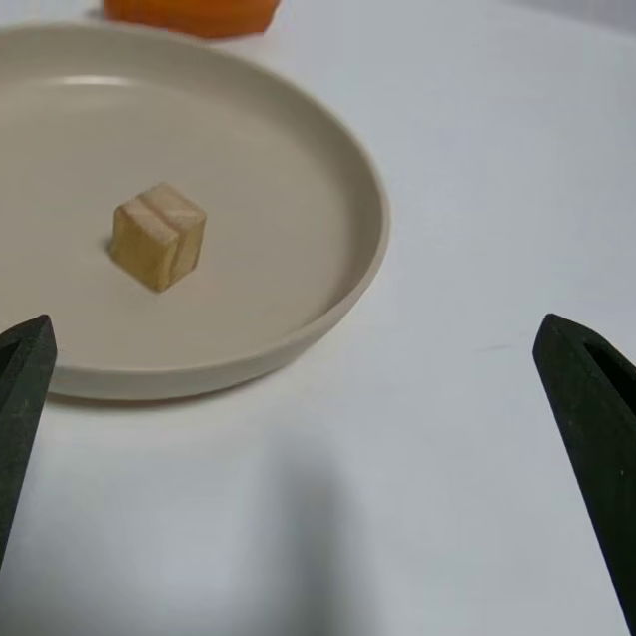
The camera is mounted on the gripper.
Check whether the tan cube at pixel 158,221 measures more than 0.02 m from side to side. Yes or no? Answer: yes
